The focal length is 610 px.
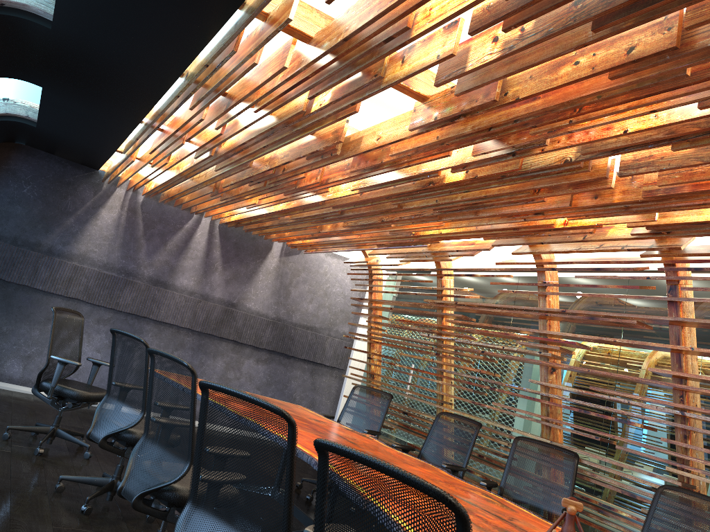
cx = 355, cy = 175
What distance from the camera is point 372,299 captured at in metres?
8.35

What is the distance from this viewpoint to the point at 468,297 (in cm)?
667

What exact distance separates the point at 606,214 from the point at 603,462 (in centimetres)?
302

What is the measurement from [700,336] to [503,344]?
101 inches

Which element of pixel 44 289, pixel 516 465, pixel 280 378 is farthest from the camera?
pixel 280 378

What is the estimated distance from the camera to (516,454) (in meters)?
5.75

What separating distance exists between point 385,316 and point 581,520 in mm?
5408

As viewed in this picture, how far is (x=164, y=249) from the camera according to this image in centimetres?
900

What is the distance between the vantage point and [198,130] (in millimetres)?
5084

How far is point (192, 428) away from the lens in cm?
335

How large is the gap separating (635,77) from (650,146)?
714 mm

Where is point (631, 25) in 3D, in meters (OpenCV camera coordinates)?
(1.06, -0.57, 2.33)

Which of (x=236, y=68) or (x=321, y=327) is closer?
(x=236, y=68)

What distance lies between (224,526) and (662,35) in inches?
105

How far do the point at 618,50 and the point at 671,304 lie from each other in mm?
2948

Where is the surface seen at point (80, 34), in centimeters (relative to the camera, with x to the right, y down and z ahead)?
(-185, -95, 410)

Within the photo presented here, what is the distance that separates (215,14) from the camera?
11.0ft

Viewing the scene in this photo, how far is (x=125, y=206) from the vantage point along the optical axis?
28.9ft

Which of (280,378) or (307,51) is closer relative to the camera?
(307,51)

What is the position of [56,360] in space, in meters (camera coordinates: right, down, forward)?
(-2.83, 1.76, 5.77)

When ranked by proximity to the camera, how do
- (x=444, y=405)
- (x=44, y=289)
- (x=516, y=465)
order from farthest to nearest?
(x=44, y=289), (x=444, y=405), (x=516, y=465)

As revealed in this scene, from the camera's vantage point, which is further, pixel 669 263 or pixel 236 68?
pixel 669 263

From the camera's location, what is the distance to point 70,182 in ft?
27.9
